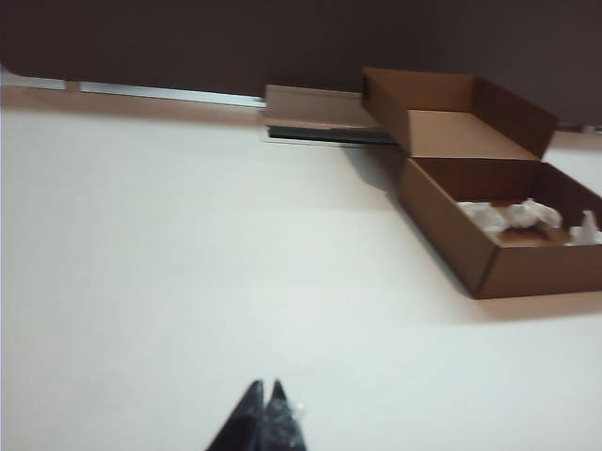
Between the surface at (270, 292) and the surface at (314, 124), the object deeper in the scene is the surface at (314, 124).
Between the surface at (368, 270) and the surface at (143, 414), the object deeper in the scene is the surface at (368, 270).
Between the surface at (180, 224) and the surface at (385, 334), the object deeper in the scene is the surface at (180, 224).
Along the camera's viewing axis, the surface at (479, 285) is 39.8 cm out.
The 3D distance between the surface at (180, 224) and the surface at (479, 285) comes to 30.1 cm.
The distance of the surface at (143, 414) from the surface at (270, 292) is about 14.1 cm.
